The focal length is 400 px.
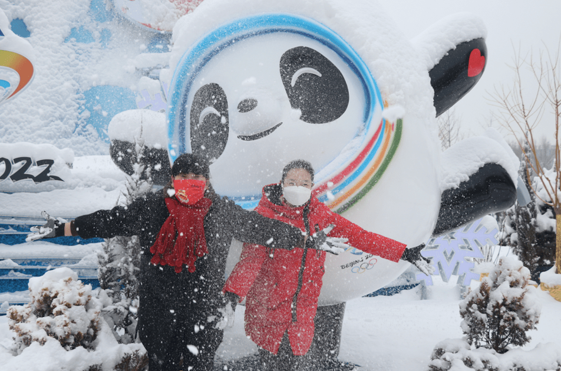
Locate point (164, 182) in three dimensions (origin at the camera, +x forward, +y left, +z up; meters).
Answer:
(3.02, 0.88, 0.02)

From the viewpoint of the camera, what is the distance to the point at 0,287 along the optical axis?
3.74m

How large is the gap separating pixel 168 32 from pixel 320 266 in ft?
15.0

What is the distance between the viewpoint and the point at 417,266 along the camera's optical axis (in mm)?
2090

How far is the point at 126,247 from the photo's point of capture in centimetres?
269

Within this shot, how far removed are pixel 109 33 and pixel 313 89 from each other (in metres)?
4.23

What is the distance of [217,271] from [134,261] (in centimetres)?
89

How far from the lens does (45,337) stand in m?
2.02

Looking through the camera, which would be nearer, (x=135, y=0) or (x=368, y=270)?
(x=368, y=270)

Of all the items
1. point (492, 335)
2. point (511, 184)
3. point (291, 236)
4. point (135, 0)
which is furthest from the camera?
point (135, 0)

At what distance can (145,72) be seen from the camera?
5365mm

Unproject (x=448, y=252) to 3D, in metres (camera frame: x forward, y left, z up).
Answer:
(4.73, -1.96, -0.78)

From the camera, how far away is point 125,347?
2.17 meters

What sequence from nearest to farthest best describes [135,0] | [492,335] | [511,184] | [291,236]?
1. [291,236]
2. [511,184]
3. [492,335]
4. [135,0]

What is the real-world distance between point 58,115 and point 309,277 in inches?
174

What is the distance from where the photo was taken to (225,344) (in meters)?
3.15

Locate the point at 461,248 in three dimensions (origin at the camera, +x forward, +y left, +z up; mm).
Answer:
(4699, -2094, -727)

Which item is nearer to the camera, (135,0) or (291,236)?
(291,236)

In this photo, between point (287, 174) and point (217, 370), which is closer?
point (287, 174)

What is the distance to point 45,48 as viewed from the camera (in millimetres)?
5046

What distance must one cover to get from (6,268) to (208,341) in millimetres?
2788

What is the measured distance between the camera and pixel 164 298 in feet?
6.40

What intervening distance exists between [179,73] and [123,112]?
83 centimetres
